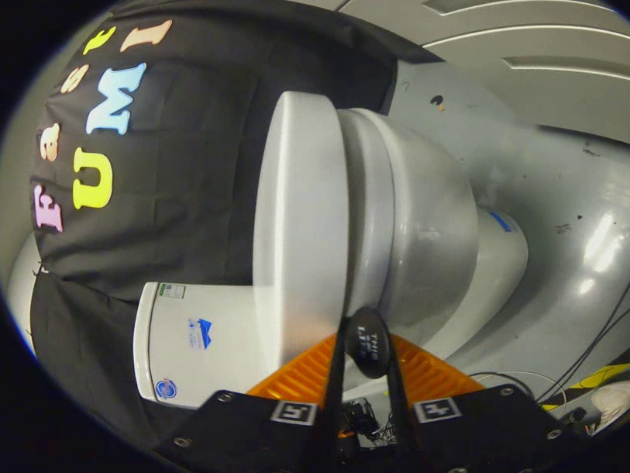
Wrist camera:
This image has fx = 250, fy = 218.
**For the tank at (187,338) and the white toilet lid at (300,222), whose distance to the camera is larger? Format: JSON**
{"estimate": "tank"}

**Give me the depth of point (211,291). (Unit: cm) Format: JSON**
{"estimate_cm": 54}

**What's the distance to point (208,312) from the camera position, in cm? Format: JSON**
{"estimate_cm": 49}

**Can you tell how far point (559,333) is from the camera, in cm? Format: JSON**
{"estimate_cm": 26}

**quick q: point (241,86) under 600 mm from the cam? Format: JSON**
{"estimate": false}

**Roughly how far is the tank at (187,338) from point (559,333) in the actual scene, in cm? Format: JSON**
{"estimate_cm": 72}

